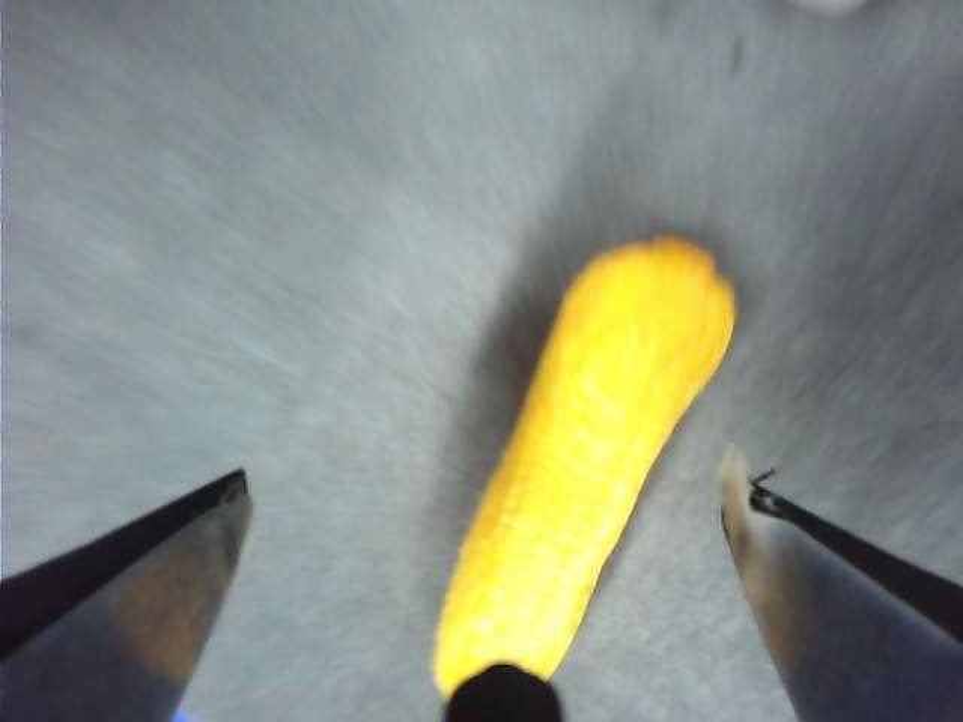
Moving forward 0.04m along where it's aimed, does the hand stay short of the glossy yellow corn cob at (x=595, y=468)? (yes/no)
no

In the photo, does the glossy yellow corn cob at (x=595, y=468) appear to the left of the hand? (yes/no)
no

